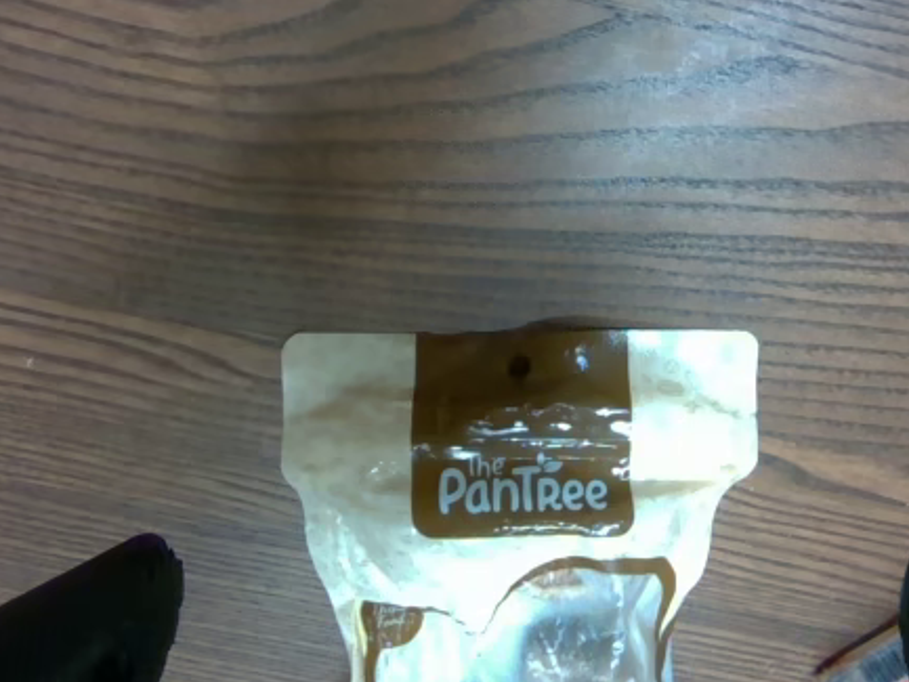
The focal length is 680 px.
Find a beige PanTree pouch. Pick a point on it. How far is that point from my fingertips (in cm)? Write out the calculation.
Where the fingertips would meet: pixel (523, 574), depth ≈ 9.5 cm
Beige PanTree pouch: pixel (515, 460), depth ≈ 21.5 cm
Forward = object depth - fingertip depth = 21.5 - 9.5 = 12.0 cm
Right of the fingertips ≈ -0.4 cm
Down from the fingertips ≈ 0.6 cm
Distance = √(forward² + right² + down²) = √(12.0² + (-0.4)² + 0.6²) = 12.0 cm
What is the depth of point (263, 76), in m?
0.201
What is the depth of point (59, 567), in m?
0.253
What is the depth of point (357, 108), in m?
0.204
